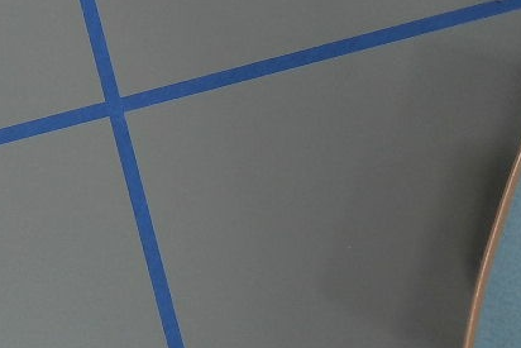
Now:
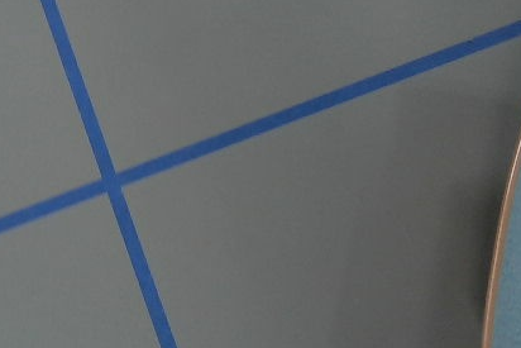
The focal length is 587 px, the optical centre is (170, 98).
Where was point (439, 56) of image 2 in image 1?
[464, 12]
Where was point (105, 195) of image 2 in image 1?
[107, 119]
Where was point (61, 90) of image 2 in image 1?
[71, 7]
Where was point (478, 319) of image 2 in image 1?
[466, 278]
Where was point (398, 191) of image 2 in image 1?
[405, 145]
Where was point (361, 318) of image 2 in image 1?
[351, 265]
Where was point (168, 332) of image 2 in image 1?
[158, 260]
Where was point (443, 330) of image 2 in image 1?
[430, 285]
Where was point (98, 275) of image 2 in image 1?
[93, 198]
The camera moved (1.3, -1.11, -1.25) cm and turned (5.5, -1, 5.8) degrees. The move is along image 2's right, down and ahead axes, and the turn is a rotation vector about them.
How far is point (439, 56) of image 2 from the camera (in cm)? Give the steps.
In image 1: (464, 12)
Lens distortion: small
Without the rotation = (464, 12) rotated by (-5.5, 1, -5.8) degrees = (466, 39)
Parallax in x = 466 - 439 = 27 px
Pixels from centre = 466 - 170 = 296 px
Depth = (focal length × move right - pixels from centre × move ahead) / parallax = (587 × 1.3 - 296 × (-1.25)) / 27 = (763.1 - (-370)) / 27 = 1133.1 / 27 = 42.0 cm
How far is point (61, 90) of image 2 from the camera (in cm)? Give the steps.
In image 1: (71, 7)
Lens distortion: small
Without the rotation = (71, 7) rotated by (-5.5, 1, -5.8) degrees = (77, 74)
Parallax in x = 77 - 61 = 16 px
Pixels from centre = 77 - 170 = -93 px
Depth = (focal length × move right - pixels from centre × move ahead) / parallax = (587 × 1.3 - (-93) × (-1.25)) / 16 = (763.1 - 116.25) / 16 = 646.85 / 16 = 40.4 cm
